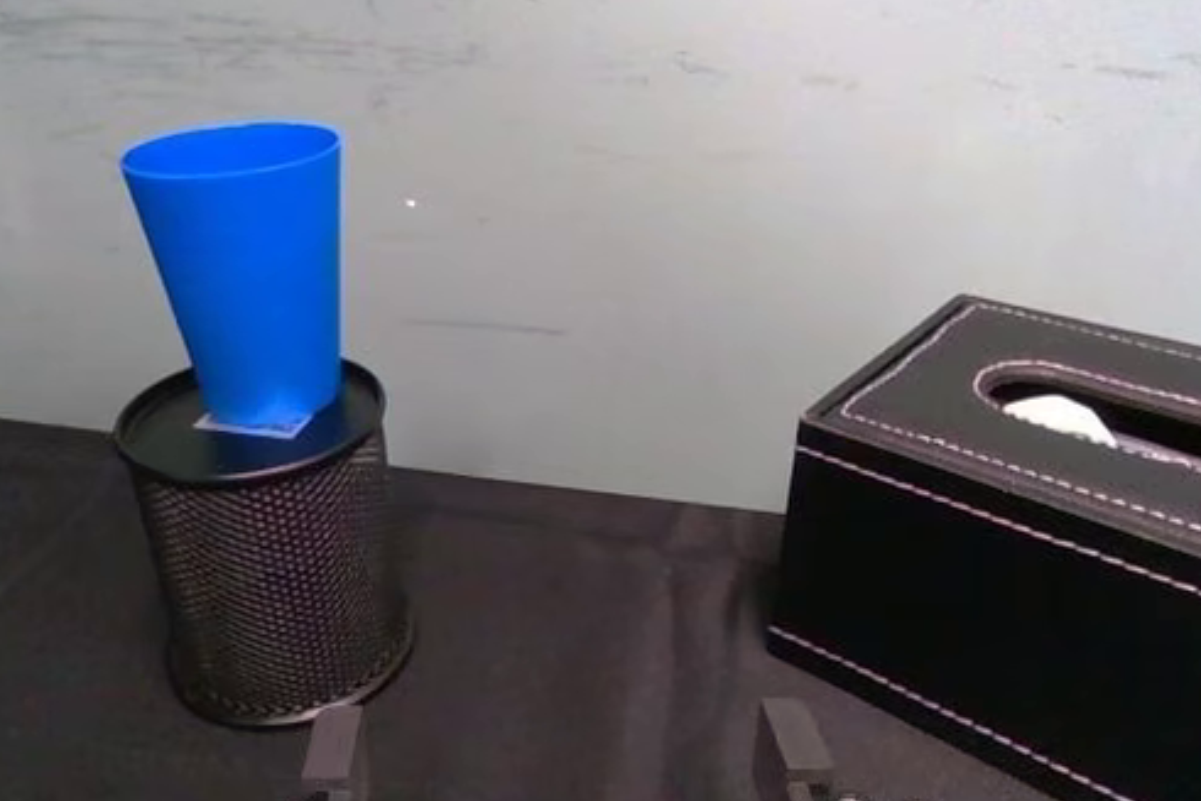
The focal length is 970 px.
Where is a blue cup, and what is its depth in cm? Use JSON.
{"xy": [238, 202], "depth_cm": 25.5}
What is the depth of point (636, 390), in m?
0.700
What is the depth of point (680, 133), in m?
0.599
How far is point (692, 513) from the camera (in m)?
0.405
